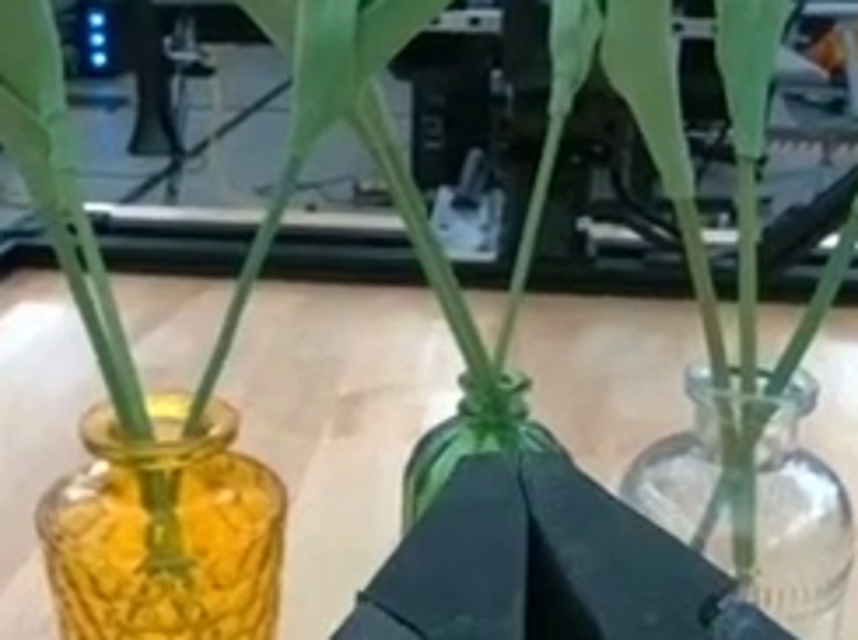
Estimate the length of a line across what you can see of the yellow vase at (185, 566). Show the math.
Actual size ≈ 6.7 cm
Endpoints: (47, 566), (278, 566)
Size in pixels = 278 - 47 = 231 px
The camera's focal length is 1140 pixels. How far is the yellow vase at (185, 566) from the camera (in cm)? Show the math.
Distance from the camera = focal length × actual size / size in pixels = 1140 × 6.7 / 231 = 33.1 cm
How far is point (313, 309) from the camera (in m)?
0.732
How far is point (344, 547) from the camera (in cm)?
46.2
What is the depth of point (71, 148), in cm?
26.4
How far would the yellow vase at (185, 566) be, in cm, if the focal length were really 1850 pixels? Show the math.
Distance from the camera = focal length × actual size / size in pixels = 1850 × 6.7 / 231 = 53.7 cm
